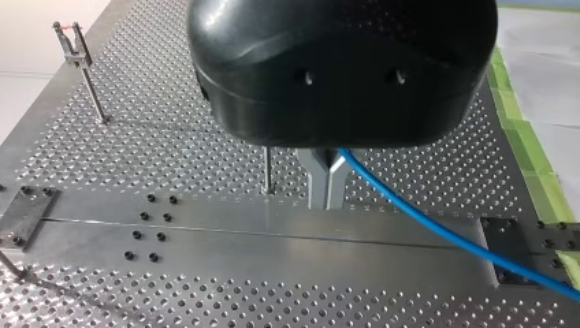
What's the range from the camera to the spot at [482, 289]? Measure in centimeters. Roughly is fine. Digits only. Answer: 50
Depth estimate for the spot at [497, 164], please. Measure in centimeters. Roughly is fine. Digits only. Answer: 64
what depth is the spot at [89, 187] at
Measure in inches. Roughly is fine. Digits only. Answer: 23
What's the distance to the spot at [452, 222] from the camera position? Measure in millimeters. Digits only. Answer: 562
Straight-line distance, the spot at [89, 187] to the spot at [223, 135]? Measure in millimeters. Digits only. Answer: 207
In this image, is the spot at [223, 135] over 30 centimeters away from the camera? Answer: Yes.
